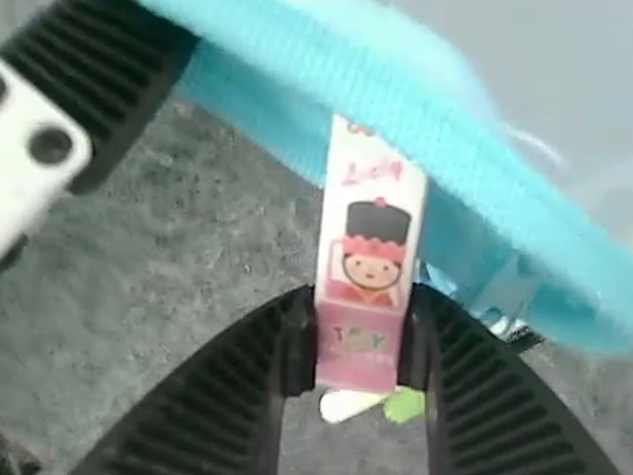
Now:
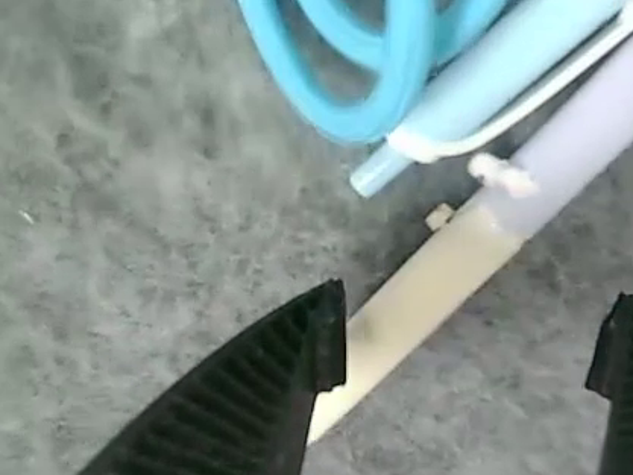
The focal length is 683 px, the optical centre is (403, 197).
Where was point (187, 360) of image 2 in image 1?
hidden
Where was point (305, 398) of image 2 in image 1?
on the gripper
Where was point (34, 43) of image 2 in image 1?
[281, 188]
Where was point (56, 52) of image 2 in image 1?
[290, 194]
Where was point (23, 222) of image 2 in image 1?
[244, 269]
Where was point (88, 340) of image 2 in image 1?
hidden
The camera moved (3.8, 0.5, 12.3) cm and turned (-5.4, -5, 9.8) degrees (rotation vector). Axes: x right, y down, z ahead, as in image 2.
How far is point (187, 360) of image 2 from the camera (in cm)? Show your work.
Match in image 1: hidden, so can't triangulate
Depth ≈ 13.7 cm
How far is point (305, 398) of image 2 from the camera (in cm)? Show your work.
Match in image 1: it moves with the camera, so can't triangulate
Depth ≈ 10.6 cm
